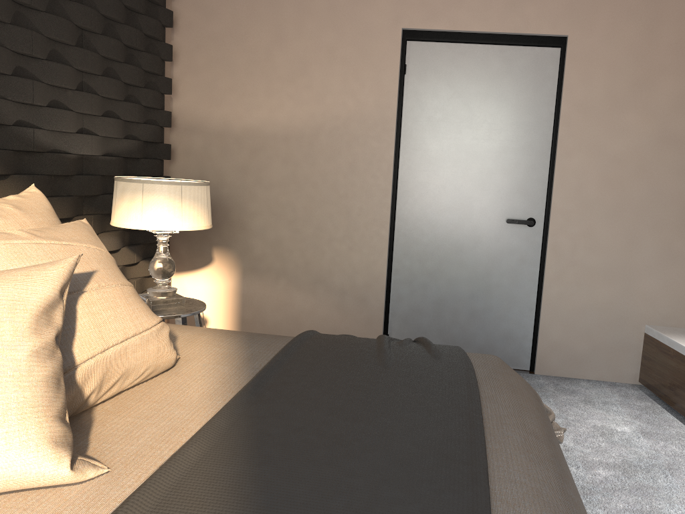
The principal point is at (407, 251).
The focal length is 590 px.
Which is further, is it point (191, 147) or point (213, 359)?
point (191, 147)

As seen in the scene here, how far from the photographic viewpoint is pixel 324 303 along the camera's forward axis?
386 cm

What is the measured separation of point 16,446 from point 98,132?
2.38 metres

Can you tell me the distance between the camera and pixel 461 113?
367 centimetres

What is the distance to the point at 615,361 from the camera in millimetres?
3702

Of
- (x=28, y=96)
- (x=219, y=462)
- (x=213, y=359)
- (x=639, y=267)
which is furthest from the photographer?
(x=639, y=267)

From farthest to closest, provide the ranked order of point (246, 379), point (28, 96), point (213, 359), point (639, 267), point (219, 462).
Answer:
1. point (639, 267)
2. point (28, 96)
3. point (213, 359)
4. point (246, 379)
5. point (219, 462)

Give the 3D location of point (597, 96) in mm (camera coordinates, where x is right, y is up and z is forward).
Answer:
(1141, 928, 3521)

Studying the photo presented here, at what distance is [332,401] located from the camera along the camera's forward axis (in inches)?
57.6

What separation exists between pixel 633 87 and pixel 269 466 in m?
3.18

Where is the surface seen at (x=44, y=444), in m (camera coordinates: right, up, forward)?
(-0.62, -0.33, 1.00)

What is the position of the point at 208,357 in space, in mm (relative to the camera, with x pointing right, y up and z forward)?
(-601, -320, 1777)

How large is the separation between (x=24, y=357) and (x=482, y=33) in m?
3.18

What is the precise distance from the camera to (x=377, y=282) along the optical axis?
150 inches

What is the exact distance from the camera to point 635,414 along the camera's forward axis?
3.20m

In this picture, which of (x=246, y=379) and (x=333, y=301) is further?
(x=333, y=301)

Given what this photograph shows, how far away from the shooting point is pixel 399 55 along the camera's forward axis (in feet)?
11.9

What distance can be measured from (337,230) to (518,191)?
46.3 inches

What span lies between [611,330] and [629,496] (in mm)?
1473

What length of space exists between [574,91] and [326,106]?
152 cm

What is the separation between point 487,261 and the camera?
3.77m

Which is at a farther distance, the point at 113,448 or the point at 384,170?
the point at 384,170

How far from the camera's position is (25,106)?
8.19 ft
